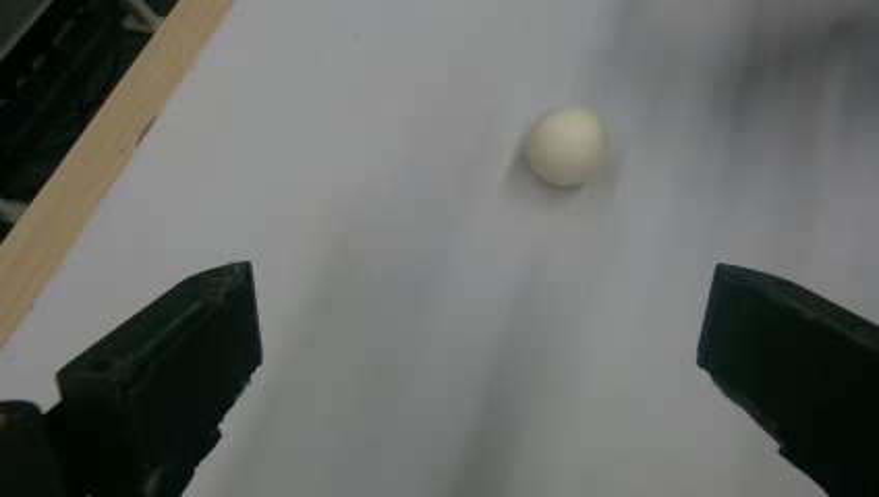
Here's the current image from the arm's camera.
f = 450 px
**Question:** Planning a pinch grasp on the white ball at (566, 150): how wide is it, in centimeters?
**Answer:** 3.8

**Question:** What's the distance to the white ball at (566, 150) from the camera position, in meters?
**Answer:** 0.217

